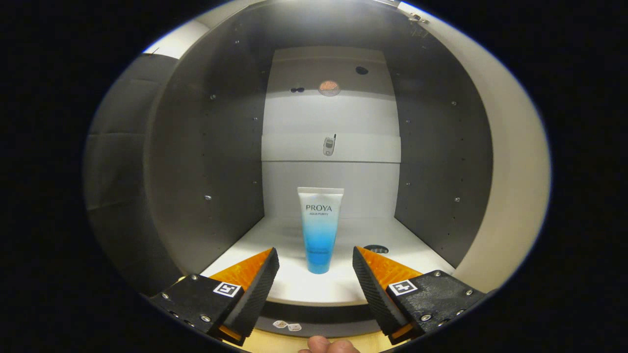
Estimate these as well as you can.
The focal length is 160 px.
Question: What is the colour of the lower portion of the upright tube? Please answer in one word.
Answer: Blue

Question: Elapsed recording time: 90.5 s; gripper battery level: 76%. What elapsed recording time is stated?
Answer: The stated elapsed recording time is 90.5 s.

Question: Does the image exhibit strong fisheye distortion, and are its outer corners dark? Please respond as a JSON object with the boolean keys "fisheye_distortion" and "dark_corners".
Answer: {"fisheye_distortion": true, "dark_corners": true}

Question: Estimate the distance between the camera and pixel (383, 125).
Answer: 34.6 centimeters

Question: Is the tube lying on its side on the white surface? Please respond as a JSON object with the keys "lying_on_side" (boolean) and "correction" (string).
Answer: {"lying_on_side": false, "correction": "The tube is standing upright on the white surface."}

Question: Quick one: the cabinet located at (205, 147) nearer the lens than the white bottom shelf located at (392, 240)? (yes/no)
Answer: Yes

